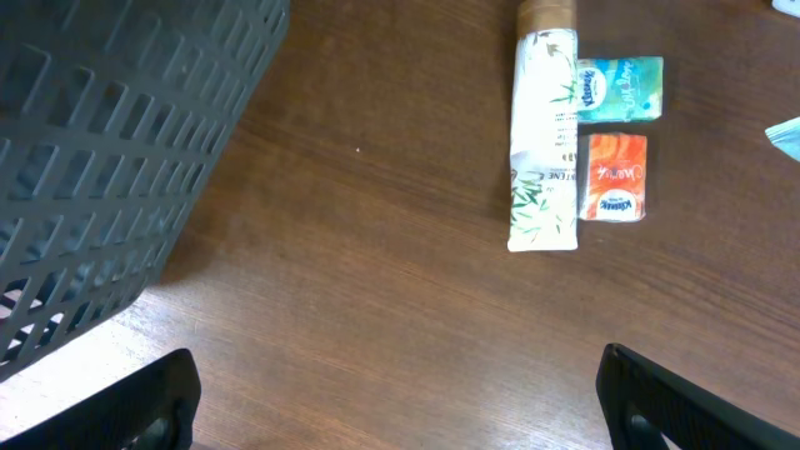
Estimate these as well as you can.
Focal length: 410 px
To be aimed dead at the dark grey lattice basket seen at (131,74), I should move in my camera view up.
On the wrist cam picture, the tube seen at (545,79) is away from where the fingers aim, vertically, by 3.5 cm up.
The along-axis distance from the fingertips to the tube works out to 27.6 cm.
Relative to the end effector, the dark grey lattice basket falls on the left.
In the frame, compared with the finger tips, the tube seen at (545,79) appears higher.
